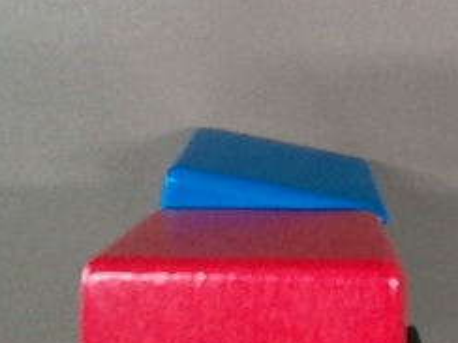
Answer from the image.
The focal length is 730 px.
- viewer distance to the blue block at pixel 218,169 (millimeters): 170
